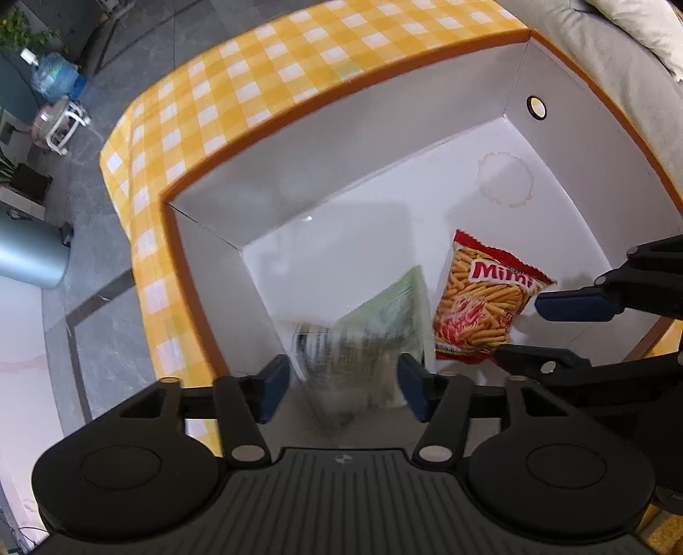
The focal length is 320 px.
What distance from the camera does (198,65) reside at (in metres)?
0.348

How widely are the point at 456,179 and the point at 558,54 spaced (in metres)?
0.145

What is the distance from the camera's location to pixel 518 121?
0.239 metres

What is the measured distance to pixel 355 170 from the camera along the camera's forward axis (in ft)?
0.796

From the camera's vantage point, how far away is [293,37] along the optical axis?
0.326 m

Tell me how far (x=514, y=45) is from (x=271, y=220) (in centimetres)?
24.2

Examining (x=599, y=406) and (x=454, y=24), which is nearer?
(x=599, y=406)

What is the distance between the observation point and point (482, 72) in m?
0.184

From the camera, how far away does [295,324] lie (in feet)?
0.823

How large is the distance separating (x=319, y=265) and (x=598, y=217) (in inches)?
9.75

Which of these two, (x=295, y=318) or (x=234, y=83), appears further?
(x=234, y=83)

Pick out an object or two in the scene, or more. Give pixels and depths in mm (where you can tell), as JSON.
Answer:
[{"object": "water bottle", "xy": [53, 78]}, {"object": "yellow checked cloth", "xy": [239, 86], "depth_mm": 320}, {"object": "grey sofa", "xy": [619, 51]}, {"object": "red bag", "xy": [482, 303], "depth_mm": 195}, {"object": "green-and-white snack bag", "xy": [384, 324]}]

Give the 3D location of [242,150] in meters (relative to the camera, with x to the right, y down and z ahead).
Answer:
(-0.058, -0.078, 0.167)

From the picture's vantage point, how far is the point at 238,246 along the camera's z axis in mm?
261

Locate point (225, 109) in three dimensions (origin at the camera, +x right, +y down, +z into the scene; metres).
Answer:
(-0.137, -0.206, 0.314)

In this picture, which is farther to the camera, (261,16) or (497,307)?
(261,16)

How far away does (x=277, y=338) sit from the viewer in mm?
246

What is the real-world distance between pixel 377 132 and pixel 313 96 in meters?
0.066
